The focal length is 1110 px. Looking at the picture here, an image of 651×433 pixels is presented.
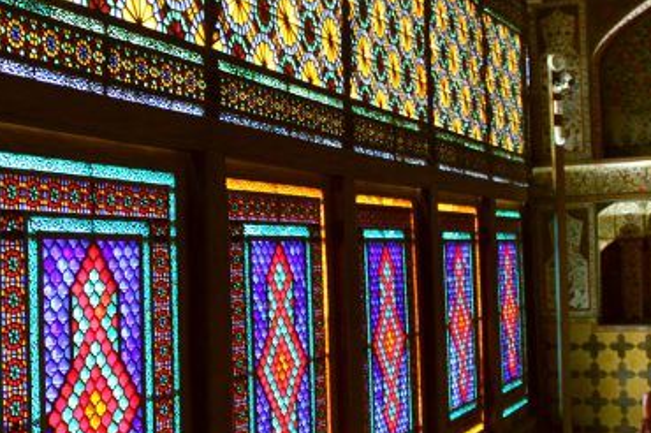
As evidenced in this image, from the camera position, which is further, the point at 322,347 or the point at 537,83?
the point at 537,83

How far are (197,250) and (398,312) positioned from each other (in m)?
2.09

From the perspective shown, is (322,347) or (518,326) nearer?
(322,347)

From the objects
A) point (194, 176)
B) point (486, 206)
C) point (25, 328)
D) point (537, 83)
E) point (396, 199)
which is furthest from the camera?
point (537, 83)

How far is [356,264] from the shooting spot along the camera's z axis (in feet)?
15.9

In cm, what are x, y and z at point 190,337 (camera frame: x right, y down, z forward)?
(-44, 39, 359)

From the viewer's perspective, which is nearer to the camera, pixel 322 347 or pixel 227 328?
pixel 227 328

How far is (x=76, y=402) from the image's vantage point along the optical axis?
9.69 feet

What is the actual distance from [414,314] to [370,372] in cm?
74

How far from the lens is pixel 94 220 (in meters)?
3.11

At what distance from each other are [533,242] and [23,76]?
20.4ft

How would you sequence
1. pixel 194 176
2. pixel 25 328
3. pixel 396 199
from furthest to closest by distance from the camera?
1. pixel 396 199
2. pixel 194 176
3. pixel 25 328

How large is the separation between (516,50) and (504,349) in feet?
7.39

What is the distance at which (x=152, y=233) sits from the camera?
3412 millimetres

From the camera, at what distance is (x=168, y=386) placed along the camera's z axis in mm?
3438

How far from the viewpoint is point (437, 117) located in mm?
6267

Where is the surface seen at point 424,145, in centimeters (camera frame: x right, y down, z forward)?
(52, -38, 590)

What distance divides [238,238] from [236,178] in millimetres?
214

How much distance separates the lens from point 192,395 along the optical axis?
3550 millimetres

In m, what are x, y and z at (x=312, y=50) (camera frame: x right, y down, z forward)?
(-0.06, -0.69, 4.61)

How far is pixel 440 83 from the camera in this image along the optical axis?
637 centimetres

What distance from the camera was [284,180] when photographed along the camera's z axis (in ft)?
14.2

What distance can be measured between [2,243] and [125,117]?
62 centimetres
